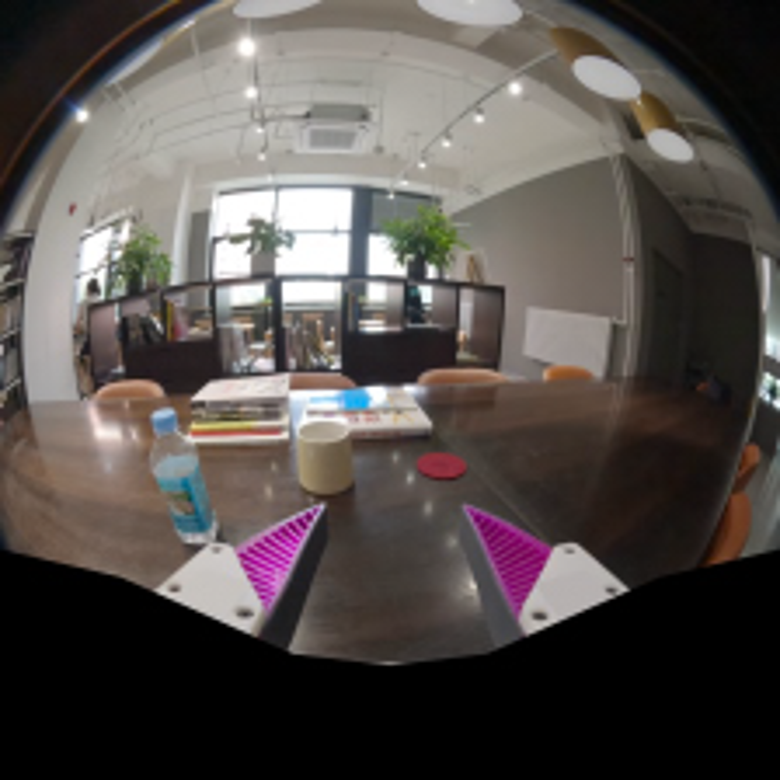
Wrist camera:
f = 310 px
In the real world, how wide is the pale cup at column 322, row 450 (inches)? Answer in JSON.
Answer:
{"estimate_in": 3.0}
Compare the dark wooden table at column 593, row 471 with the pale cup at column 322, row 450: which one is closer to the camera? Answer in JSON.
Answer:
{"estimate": "pale cup"}
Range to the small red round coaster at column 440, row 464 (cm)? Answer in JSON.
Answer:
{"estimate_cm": 52.5}
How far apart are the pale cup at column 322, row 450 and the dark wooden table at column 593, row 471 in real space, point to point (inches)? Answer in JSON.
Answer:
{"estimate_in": 19.7}
